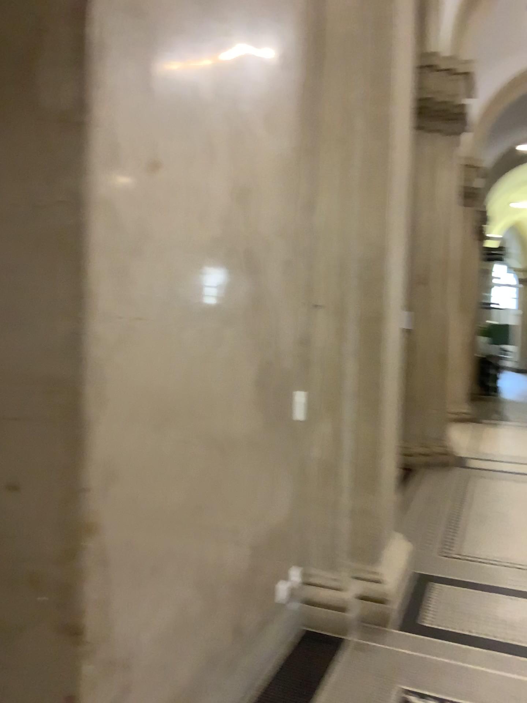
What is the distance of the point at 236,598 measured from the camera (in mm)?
2281

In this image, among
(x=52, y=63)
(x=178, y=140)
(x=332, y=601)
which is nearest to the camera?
(x=52, y=63)

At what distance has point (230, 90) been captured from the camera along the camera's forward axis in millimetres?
2072

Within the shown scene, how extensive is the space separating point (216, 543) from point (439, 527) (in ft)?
9.94

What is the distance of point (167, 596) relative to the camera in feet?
5.90

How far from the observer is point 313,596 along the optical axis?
3.02 m

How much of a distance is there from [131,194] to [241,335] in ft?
2.64

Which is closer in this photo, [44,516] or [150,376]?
[44,516]

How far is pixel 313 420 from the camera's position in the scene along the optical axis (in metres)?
3.02

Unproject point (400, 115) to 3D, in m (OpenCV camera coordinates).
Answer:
(0.73, -1.26, 3.18)

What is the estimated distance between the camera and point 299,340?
284cm

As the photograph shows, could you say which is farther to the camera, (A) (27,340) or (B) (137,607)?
(B) (137,607)

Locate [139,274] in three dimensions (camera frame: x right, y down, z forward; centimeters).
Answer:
(-34, -20, 161)

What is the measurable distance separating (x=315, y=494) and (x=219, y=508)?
1.04 metres

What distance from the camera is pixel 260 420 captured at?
244cm

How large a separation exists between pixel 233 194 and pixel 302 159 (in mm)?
821

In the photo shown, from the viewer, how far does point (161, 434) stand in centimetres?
174

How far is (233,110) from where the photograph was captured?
6.88ft

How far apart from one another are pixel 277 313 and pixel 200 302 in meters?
0.71

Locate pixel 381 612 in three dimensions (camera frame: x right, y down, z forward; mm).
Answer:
(615, 1382, 3094)

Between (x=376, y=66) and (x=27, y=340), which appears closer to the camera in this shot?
(x=27, y=340)

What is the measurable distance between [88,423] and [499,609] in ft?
9.49

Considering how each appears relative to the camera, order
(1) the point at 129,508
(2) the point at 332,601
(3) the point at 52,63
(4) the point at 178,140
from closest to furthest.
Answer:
(3) the point at 52,63, (1) the point at 129,508, (4) the point at 178,140, (2) the point at 332,601
